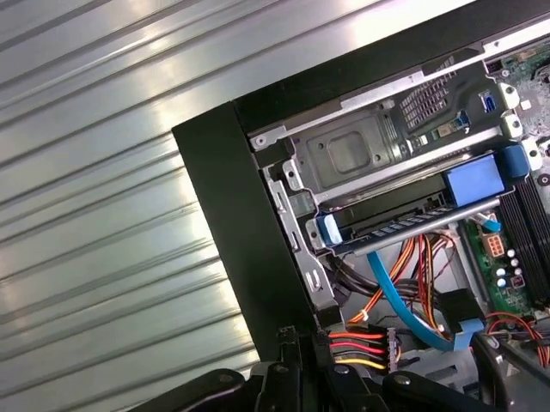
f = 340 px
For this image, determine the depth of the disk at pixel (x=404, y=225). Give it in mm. That's 198 millimetres.
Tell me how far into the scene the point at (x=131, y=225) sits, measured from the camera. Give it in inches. Its depth is about 14.5 inches.
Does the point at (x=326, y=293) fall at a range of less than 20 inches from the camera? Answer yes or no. yes
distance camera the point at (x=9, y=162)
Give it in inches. About 14.7 inches.
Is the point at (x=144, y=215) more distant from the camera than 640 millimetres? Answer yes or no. no
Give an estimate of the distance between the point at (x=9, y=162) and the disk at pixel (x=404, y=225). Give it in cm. Estimated: 41.5 centimetres.
